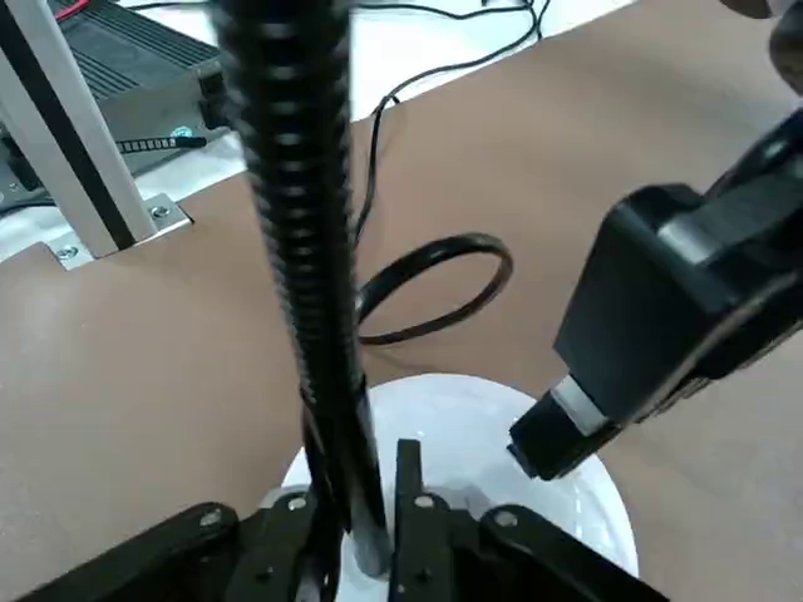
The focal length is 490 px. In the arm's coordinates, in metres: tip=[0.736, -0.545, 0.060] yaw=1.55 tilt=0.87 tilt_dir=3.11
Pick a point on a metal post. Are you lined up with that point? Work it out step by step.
Metal post: pixel (52, 116)
Going straight down, the gripper lands at: (382, 515)
Gap right in the image ≈ -0.174 m
Gap up in the image ≈ 0.168 m
Image right, in the arm's axes = (cos(yaw), sin(yaw)) = (cos(1.55), sin(1.55)) = (0.021, 1.000)
Image up, in the arm's axes = (-sin(yaw), cos(yaw)) = (-1.000, 0.021)
Move = gap right × image right + gap up × image up = -0.174 × (0.021, 1.000) + 0.168 × (-1.000, 0.021) = (-0.172, -0.170) m
Goal = tip + move = (0.736, -0.545) + (-0.172, -0.170) = (0.564, -0.715) m
Distance to move = √((-0.172)² + (-0.170)²) = 0.242 m
Lined up (within 0.02 m)? 0.242 ≥ 0.02, so no
